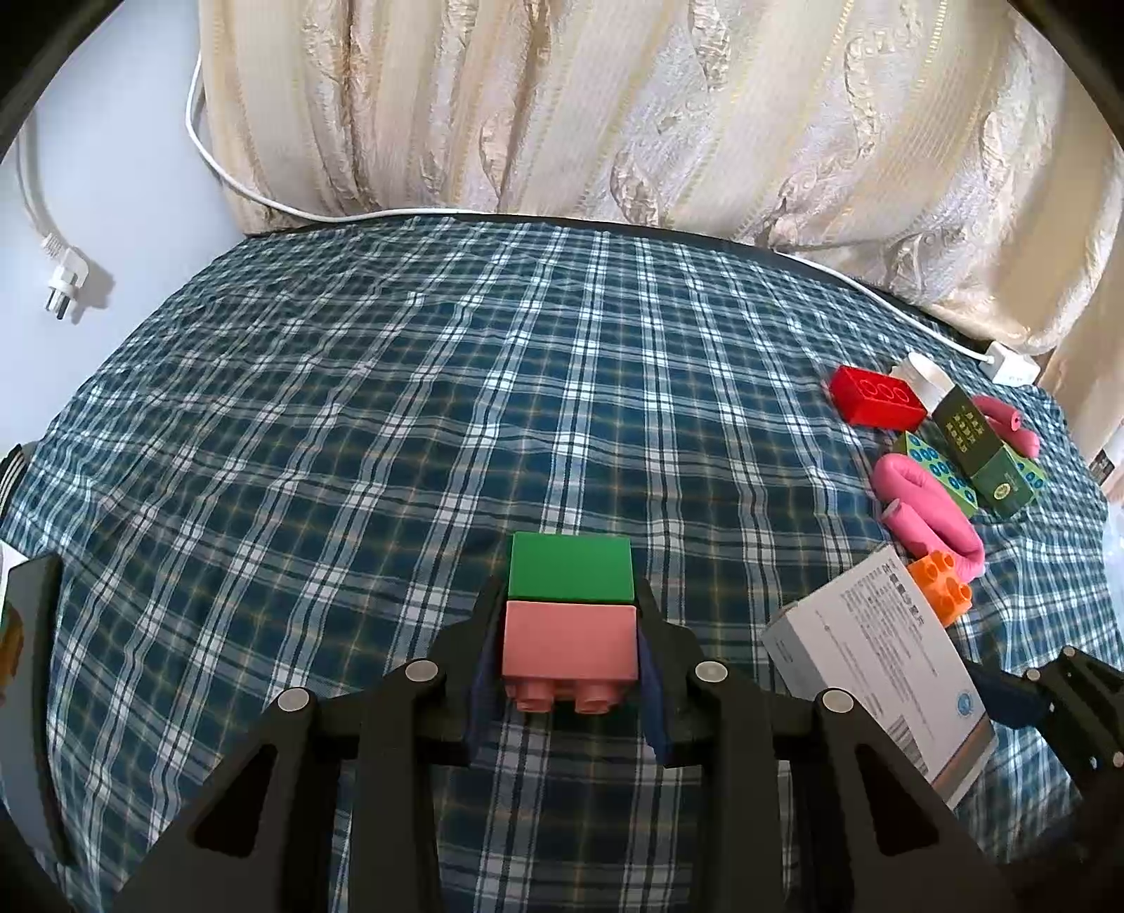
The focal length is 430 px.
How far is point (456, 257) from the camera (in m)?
0.306
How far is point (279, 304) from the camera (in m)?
0.250
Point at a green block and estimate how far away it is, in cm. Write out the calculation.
Location: (552, 569)
Edges: (511, 566), (631, 570)
Size in the image = √((631 - 511)² + (570 - 566)²) = 120 px
Actual size ≈ 3.1 cm
Distance = focal length × actual size / size in the image = 430 × 3.1 / 120 = 11.1 cm
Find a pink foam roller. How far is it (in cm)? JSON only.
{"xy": [926, 521], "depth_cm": 15.1}
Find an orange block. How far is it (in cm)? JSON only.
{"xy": [931, 572], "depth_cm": 12.4}
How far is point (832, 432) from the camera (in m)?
0.202
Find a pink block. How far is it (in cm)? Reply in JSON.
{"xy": [563, 651], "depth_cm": 9.5}
